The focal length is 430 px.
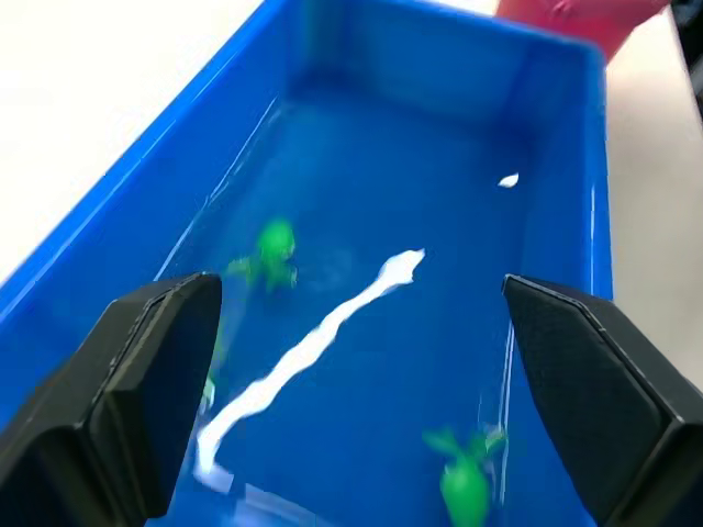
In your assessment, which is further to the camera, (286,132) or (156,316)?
(286,132)

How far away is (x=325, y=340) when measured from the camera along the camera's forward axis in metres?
0.204

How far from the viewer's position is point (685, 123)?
36.6cm

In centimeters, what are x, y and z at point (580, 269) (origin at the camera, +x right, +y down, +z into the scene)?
(8.9, 0.2, 16.5)

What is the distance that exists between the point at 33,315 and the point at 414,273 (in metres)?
0.167

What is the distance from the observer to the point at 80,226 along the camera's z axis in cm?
14.9

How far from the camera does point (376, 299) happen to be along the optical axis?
22.1 centimetres

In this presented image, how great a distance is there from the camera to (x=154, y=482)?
0.064 m

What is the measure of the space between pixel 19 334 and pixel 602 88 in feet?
0.959

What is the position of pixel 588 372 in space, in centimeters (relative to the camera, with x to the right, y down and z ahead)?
(3.9, 1.8, 6.9)

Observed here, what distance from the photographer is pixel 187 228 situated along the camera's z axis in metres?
0.219

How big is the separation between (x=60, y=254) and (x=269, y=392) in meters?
0.097

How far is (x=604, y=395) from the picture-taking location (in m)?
0.066

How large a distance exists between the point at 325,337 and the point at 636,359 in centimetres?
15.3

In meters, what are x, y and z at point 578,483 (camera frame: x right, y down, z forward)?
(0.039, 0.037, 0.072)

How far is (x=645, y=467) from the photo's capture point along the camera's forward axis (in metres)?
0.060

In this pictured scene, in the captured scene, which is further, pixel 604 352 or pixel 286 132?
pixel 286 132

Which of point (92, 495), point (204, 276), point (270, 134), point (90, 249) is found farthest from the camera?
point (270, 134)

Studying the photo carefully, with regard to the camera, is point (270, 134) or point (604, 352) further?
point (270, 134)

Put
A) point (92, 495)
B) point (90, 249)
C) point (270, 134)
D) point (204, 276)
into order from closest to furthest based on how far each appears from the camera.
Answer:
point (92, 495)
point (204, 276)
point (90, 249)
point (270, 134)

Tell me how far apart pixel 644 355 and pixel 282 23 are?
257 millimetres

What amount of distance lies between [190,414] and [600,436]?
0.069 m

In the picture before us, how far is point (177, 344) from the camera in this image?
2.79 inches
